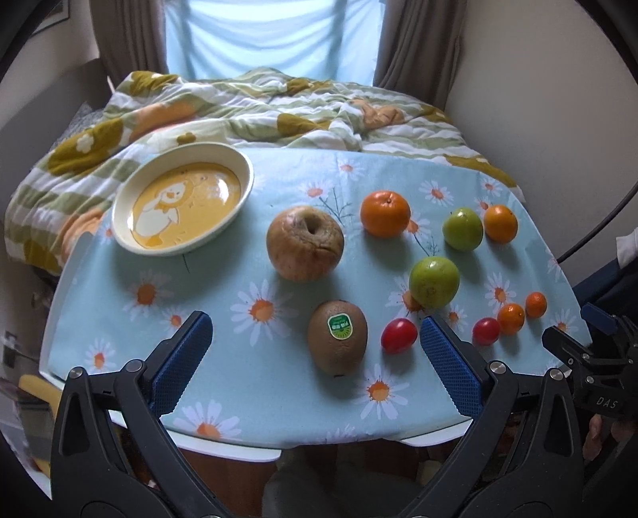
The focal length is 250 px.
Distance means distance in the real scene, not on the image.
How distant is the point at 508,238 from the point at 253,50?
61.00 inches

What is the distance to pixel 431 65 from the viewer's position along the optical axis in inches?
40.90

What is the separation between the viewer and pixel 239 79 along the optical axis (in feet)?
3.232

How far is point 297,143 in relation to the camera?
0.568 m

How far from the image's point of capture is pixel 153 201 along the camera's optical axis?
0.925 feet

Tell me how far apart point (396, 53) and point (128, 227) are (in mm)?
1467

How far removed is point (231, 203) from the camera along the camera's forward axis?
0.939ft

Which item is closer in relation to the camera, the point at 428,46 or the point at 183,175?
the point at 183,175

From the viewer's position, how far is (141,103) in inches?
27.63

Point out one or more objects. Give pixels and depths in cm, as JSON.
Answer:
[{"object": "dish", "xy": [119, 207], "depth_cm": 24.3}, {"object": "kiwi", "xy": [337, 337], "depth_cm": 17.9}, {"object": "apple", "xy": [304, 243], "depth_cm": 19.8}]

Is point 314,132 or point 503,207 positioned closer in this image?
point 503,207

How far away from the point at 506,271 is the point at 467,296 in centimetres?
9.6

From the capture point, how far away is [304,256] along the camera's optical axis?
19.6 centimetres

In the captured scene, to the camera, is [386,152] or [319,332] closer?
[319,332]

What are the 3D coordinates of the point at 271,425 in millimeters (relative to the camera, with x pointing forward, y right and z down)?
(158, -37, 149)

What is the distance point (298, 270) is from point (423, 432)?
0.624 ft

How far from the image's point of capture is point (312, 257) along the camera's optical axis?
0.647 feet

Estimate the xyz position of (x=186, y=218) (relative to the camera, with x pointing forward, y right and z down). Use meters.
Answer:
(0.269, -0.160, -0.031)
